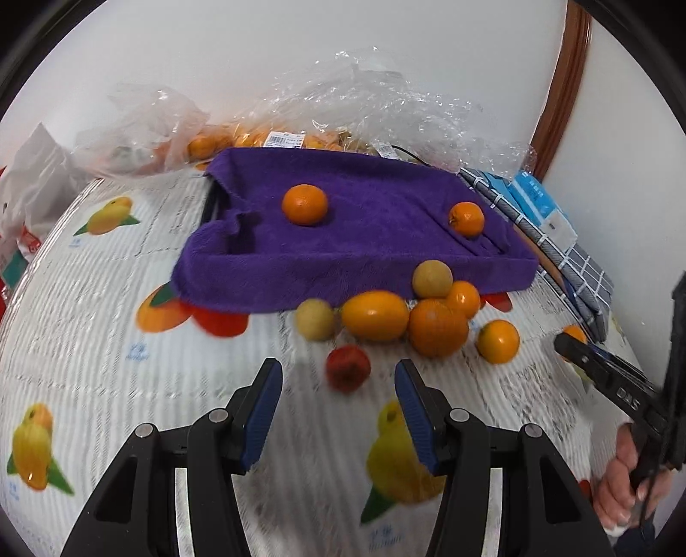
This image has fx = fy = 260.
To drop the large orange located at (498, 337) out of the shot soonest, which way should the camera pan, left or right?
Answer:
Left.
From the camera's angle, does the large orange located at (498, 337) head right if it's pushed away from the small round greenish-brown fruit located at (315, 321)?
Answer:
Yes.
